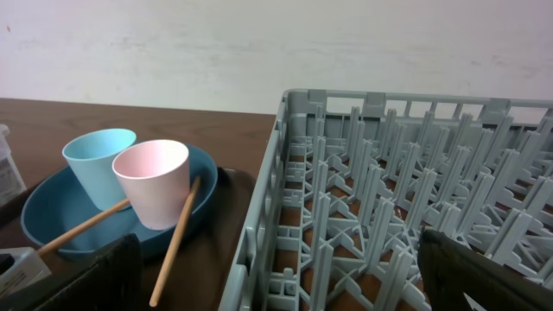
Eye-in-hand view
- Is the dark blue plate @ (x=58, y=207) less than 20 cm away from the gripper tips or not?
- No.
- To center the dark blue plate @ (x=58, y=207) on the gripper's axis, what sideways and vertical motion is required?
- Move 25.1 cm to the left and 11.8 cm down.
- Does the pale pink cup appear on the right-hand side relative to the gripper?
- No.
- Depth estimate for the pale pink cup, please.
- I'd estimate 32.7 cm.
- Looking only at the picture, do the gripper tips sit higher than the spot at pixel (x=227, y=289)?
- Yes.
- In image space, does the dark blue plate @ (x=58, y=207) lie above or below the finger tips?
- The dark blue plate @ (x=58, y=207) appears above the finger tips in the picture.
